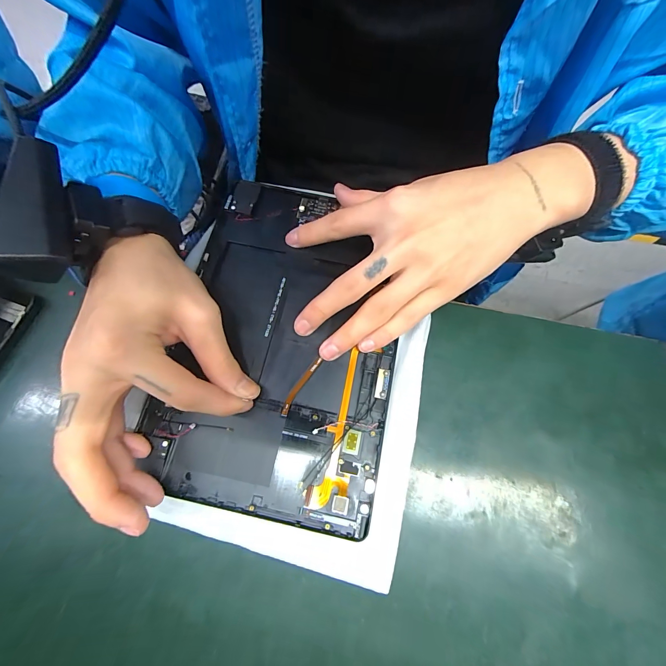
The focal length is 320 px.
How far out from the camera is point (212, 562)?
186mm

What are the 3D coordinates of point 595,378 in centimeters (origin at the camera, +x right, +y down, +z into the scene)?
(18.5, 3.2, 22.5)

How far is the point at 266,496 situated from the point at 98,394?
109mm

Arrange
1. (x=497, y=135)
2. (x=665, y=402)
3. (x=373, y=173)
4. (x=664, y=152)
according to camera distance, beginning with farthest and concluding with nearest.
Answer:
(x=373, y=173) → (x=497, y=135) → (x=665, y=402) → (x=664, y=152)

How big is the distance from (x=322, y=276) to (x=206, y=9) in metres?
0.175

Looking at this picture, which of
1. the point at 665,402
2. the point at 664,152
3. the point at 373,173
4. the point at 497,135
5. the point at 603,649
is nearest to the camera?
the point at 603,649

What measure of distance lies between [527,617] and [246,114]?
393mm

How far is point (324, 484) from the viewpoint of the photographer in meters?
0.197

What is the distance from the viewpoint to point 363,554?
185 millimetres

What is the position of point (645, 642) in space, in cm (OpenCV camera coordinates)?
(17.2, 17.0, 17.6)

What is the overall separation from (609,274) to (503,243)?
1.059 meters

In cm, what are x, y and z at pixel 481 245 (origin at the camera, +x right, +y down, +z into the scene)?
(9.2, -5.4, 19.7)

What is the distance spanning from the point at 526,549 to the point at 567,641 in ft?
0.152

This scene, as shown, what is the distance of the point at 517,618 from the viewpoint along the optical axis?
0.587ft

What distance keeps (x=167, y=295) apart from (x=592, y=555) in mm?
287

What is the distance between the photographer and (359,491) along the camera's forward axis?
19.7 centimetres

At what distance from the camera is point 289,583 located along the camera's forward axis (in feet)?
0.606

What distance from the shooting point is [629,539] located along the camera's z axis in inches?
7.51

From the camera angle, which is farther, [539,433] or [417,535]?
[539,433]

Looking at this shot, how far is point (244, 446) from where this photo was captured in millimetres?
205

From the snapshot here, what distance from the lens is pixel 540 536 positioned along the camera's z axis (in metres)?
0.191

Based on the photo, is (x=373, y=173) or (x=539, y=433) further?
(x=373, y=173)

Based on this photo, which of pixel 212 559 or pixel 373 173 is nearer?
pixel 212 559
